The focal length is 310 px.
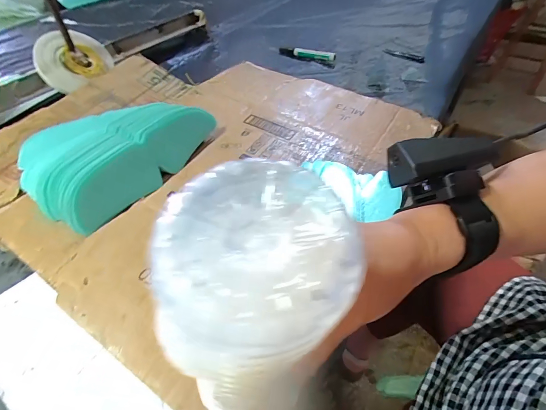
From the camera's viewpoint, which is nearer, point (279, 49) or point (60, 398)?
point (60, 398)

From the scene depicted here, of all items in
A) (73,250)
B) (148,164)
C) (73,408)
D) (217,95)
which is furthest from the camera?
(217,95)

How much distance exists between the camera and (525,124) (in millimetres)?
1608

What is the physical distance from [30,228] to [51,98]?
28.9cm

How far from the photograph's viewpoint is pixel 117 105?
1.817 feet

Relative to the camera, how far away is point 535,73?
1.762m

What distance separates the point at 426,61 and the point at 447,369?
0.588 metres

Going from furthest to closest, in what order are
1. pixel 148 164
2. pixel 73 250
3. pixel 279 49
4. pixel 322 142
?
pixel 279 49 → pixel 322 142 → pixel 148 164 → pixel 73 250

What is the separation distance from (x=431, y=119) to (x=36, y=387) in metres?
0.598

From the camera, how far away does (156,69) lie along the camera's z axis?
611mm

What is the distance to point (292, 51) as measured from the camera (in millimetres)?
726

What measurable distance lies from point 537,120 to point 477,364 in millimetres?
1839

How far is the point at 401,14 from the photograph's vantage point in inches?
34.01

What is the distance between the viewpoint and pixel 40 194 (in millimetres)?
378

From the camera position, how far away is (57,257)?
0.351m

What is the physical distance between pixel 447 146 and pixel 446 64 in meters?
0.552

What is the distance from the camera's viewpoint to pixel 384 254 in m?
0.183

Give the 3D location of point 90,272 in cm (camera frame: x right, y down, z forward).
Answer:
(-19.1, 7.1, 32.5)

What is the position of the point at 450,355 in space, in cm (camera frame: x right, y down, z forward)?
(24.0, 20.3, 41.9)

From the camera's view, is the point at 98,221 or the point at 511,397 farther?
the point at 98,221

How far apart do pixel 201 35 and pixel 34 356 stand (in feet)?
2.463

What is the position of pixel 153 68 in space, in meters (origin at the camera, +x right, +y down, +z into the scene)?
(-0.234, -0.268, 0.610)

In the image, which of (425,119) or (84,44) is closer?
(425,119)
